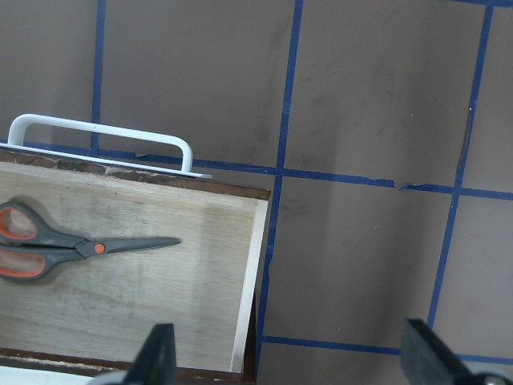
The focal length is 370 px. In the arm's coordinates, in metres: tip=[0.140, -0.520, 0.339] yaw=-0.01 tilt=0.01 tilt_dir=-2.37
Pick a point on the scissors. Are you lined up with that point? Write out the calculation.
Scissors: at (38, 248)
Going straight down, the gripper lands at: (269, 210)
Gap right in the picture ≈ -0.227 m
Gap up in the picture ≈ -0.011 m
Picture right, in the arm's axes = (cos(yaw), sin(yaw)) = (cos(-0.01), sin(-0.01)) = (1.000, -0.010)
Picture up, in the arm's axes = (-sin(yaw), cos(yaw)) = (0.010, 1.000)
Move = gap right × picture right + gap up × picture up = -0.227 × (1.000, -0.010) + (-0.011) × (0.010, 1.000) = (-0.227, -0.009) m
Target = tip + move = (0.140, -0.520) + (-0.227, -0.009) = (-0.087, -0.529) m
Length of the move = √((-0.227)² + (-0.009)²) = 0.227 m
Lined up (within 0.02 m)? 0.227 ≥ 0.02, so no
